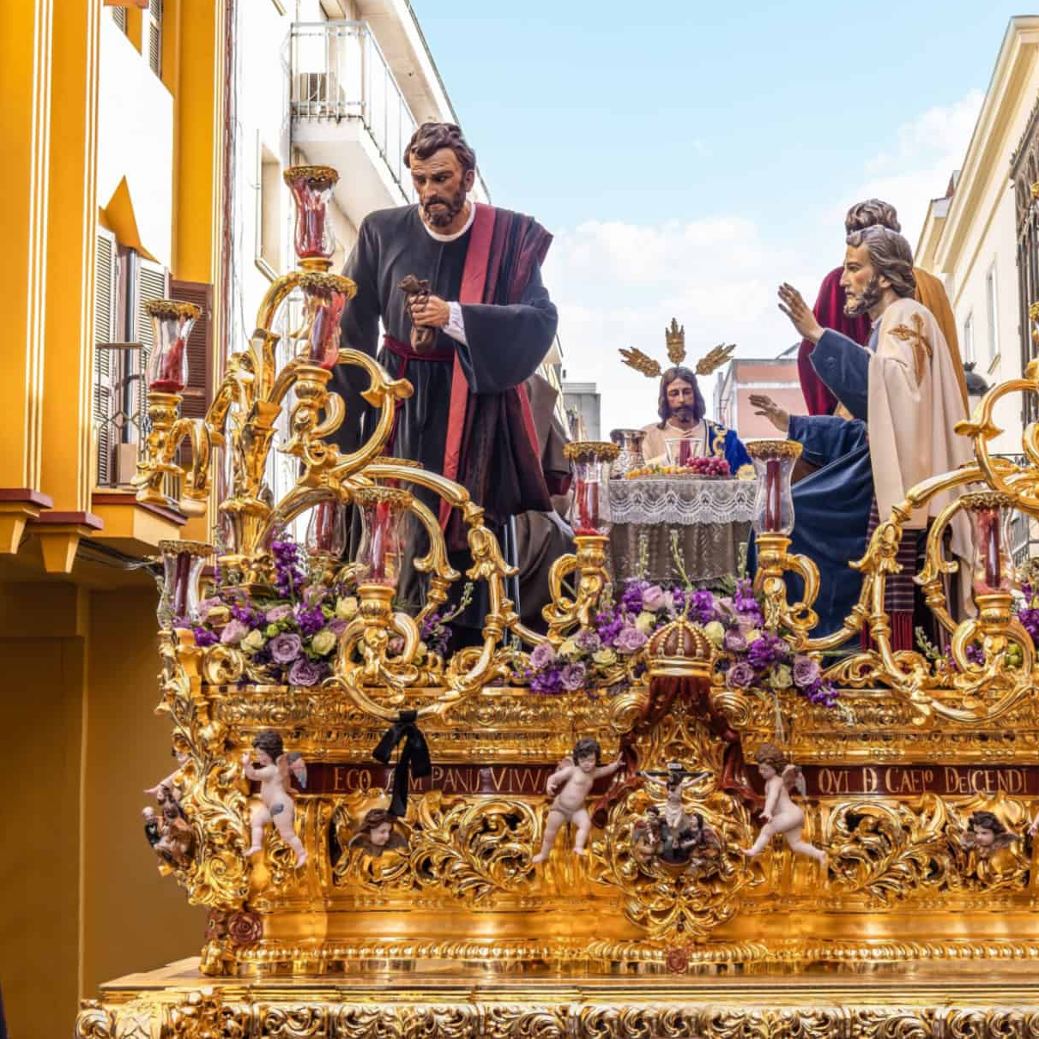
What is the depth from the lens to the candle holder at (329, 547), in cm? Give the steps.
Opposite edges: (328, 500), (324, 584)
Actual span parallel to the image plane ≈ 30.0 cm
Span in the image = √((328 - 324)² + (584 - 500)²) = 84 px
Focal length ≈ 1840 px
Distance = focal length · actual span / span in the image = 1840 · 30.0 / 84 = 657.1 cm
